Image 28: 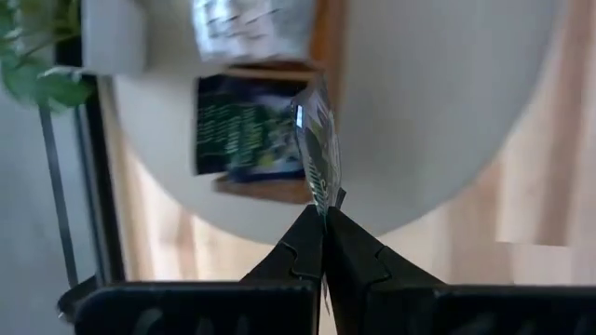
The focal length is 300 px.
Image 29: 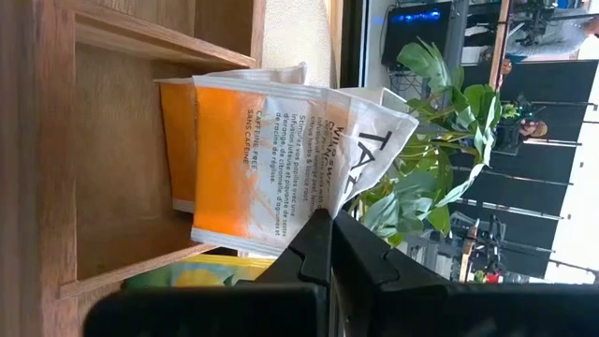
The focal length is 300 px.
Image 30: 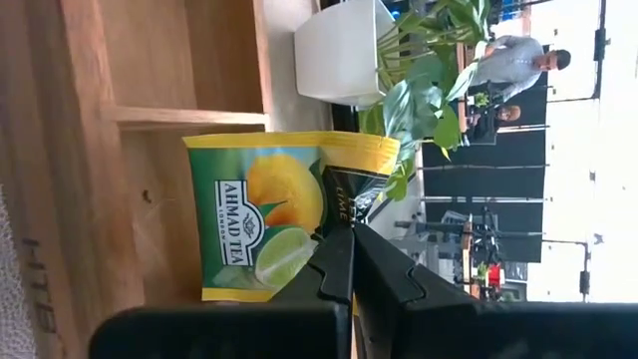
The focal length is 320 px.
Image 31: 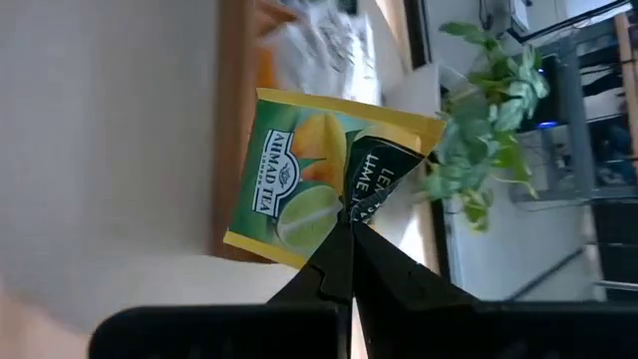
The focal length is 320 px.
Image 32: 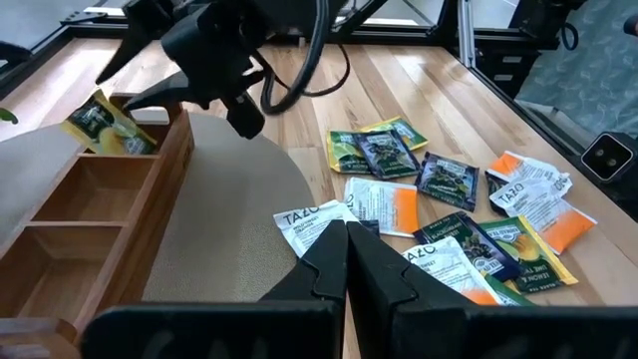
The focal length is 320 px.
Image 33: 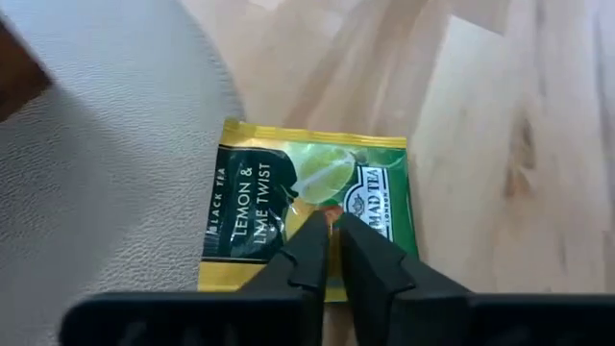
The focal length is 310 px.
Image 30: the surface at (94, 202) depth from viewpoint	74 millimeters.
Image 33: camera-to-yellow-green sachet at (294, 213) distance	99 millimeters.
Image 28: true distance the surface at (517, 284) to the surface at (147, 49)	366 millimeters.
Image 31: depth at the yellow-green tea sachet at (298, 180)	122 millimeters.
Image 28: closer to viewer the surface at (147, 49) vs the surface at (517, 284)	The surface at (517, 284).
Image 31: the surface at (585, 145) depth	2243 millimeters.
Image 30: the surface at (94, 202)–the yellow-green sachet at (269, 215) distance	49 millimeters.
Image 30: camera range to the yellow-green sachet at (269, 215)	108 millimeters.
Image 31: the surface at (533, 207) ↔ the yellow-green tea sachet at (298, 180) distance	3280 millimeters.
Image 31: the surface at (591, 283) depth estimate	3306 millimeters.
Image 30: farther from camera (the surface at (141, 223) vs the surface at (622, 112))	The surface at (622, 112).
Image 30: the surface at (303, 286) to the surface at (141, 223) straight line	93 millimeters.
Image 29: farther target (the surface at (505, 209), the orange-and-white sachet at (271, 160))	The surface at (505, 209).
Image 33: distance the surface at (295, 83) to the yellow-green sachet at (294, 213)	57 millimeters.
